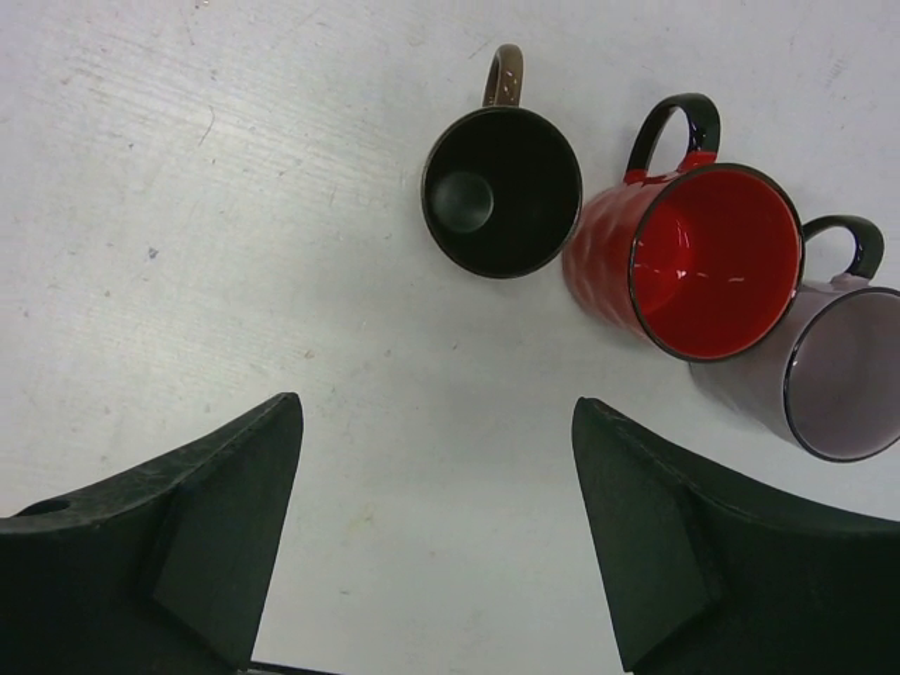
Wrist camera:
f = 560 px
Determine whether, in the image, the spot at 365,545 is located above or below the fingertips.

Below.

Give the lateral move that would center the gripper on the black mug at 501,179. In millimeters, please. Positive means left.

-31

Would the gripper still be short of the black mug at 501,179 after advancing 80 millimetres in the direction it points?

Yep.

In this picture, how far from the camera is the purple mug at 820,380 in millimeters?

329

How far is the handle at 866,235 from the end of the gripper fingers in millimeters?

246

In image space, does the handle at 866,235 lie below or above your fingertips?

Above.

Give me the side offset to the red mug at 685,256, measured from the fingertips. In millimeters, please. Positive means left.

-142

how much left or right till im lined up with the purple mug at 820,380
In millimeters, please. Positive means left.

-227

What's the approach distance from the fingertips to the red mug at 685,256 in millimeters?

160

